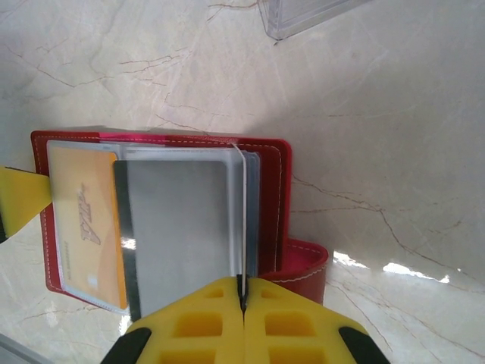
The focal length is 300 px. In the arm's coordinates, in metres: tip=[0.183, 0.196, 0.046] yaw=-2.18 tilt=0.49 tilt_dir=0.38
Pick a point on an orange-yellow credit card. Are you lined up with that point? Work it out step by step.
Orange-yellow credit card: at (89, 258)
Spot straight below the gripper: (275, 253)
Gap right in the image: about -0.108 m
Gap up in the image: about -0.020 m
Image right, in the arm's axes = (cos(yaw), sin(yaw)) = (cos(-2.18), sin(-2.18)) = (-0.572, -0.820)
Image up, in the arm's axes = (-sin(yaw), cos(yaw)) = (0.820, -0.572)
Move = gap right * image right + gap up * image up = -0.108 * (-0.572, -0.820) + (-0.020) * (0.820, -0.572) = (0.045, 0.100) m
Target = tip + move = (0.183, 0.196) + (0.045, 0.100) = (0.228, 0.296) m
Distance to move = sqrt(0.045^2 + 0.100^2) = 0.110 m
Lined up (within 0.02 m)? 0.110 >= 0.02, so no
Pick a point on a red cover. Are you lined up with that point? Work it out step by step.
Red cover: at (292, 263)
Spot straight below the gripper: (275, 253)
Gap right in the image: about 0.006 m
Gap up in the image: about -0.004 m
Image right, in the arm's axes = (cos(yaw), sin(yaw)) = (cos(-2.18), sin(-2.18)) = (-0.572, -0.820)
Image up, in the arm's axes = (-sin(yaw), cos(yaw)) = (0.820, -0.572)
Move = gap right * image right + gap up * image up = 0.006 * (-0.572, -0.820) + (-0.004) * (0.820, -0.572) = (-0.007, -0.003) m
Target = tip + move = (0.183, 0.196) + (-0.007, -0.003) = (0.176, 0.193) m
Distance to move = sqrt((-0.007)^2 + (-0.003)^2) = 0.008 m
Lined up (within 0.02 m)? 0.008 < 0.02, so yes
